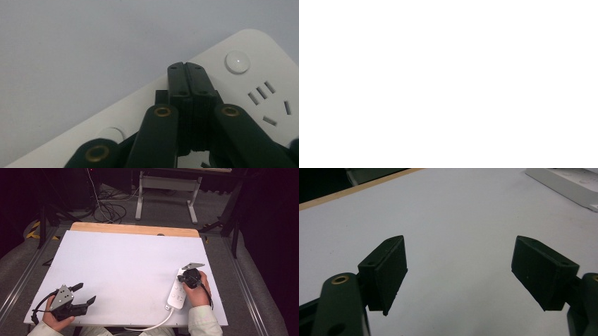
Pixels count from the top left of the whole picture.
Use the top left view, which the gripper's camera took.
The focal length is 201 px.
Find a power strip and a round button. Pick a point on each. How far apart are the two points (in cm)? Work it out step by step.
Power strip: at (284, 80), depth: about 11.4 cm
Round button: at (237, 61), depth: about 11.6 cm
Offset across the image: about 2.8 cm
Depth offset = 11.6 - 11.4 = 0.2 cm
Total distance = sqrt(offset across the image^2 + depth offset^2) = sqrt(2.8^2 + 0.2^2) = 2.8 cm
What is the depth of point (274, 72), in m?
0.115
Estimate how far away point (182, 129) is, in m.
0.075
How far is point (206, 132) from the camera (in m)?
0.075
